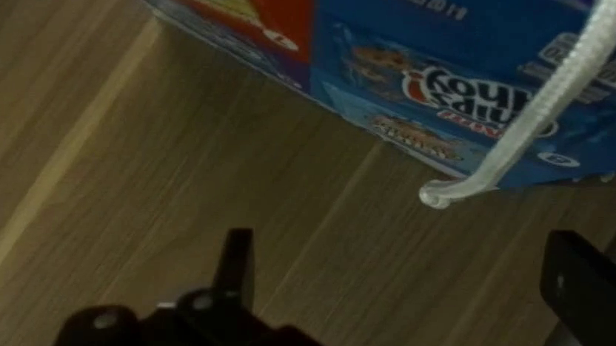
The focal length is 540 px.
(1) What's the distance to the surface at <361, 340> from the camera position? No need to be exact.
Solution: About 35 centimetres
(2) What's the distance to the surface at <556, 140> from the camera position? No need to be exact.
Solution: About 18 centimetres
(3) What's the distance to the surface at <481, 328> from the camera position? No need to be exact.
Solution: About 35 centimetres
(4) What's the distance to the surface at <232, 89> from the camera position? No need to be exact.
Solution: About 35 centimetres
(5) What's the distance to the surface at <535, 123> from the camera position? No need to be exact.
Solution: About 13 centimetres
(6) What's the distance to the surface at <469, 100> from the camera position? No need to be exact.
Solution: About 18 centimetres
